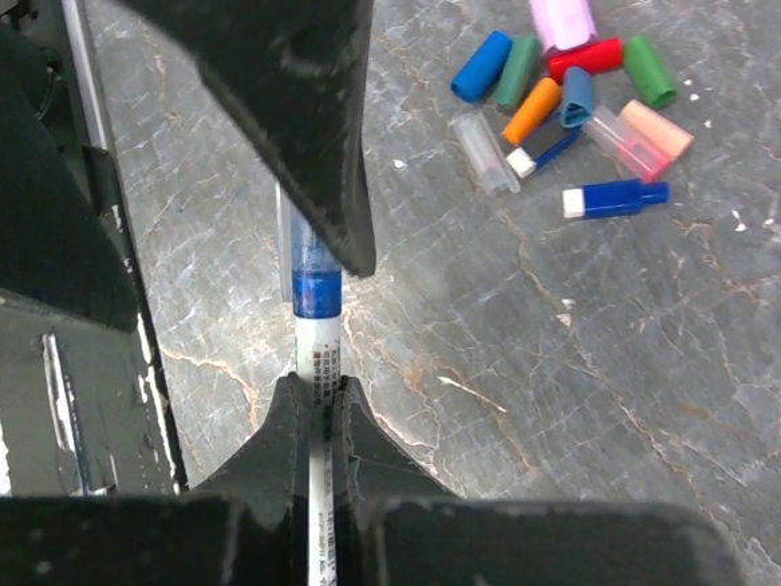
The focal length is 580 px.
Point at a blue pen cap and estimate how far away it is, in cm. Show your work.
Pixel: (478, 74)
Endpoints: (460, 97), (508, 38)
Size in the image = √((508 − 460)² + (97 − 38)²) = 76 px
Actual size ≈ 3.3 cm
Distance = focal length × actual size / size in the image = 580 × 3.3 / 76 = 25.2 cm
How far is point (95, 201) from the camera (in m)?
0.35
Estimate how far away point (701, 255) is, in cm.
24.3
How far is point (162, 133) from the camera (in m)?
0.34
